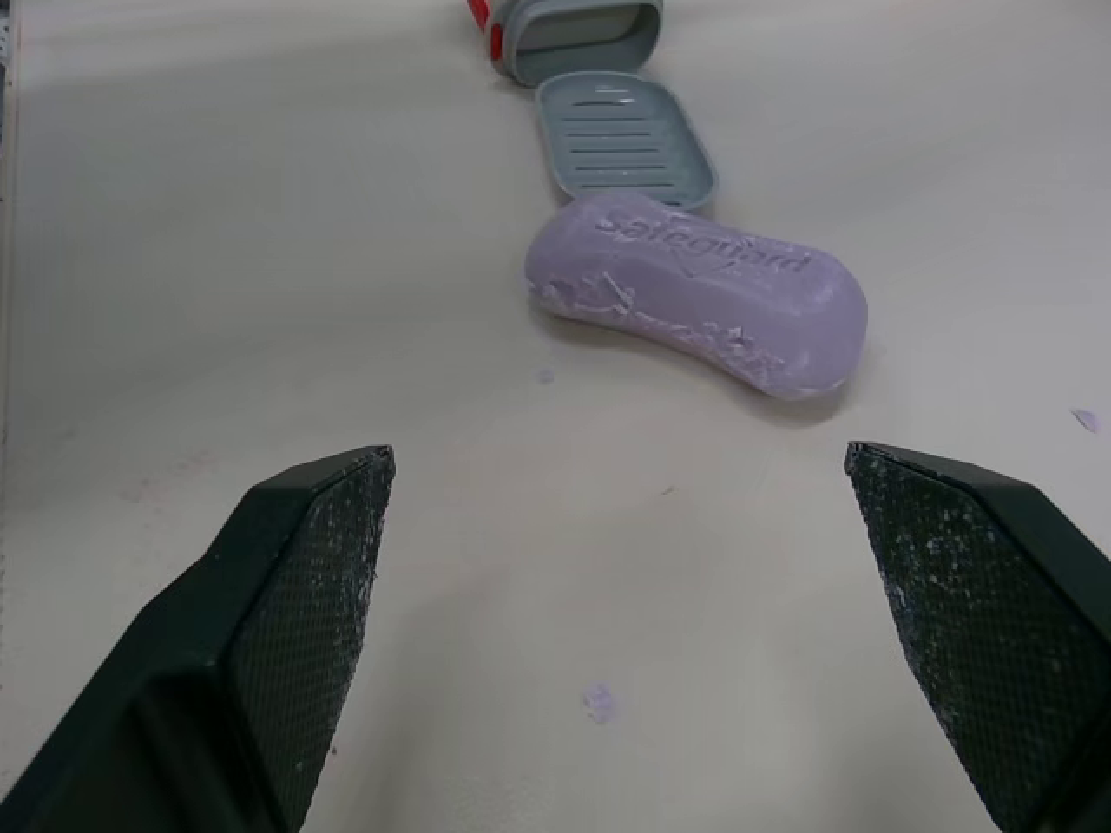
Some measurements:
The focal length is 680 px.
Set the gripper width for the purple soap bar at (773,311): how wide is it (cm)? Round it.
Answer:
3 cm
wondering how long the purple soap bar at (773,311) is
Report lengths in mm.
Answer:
83 mm
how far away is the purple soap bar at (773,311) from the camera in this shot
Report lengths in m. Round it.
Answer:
0.15 m
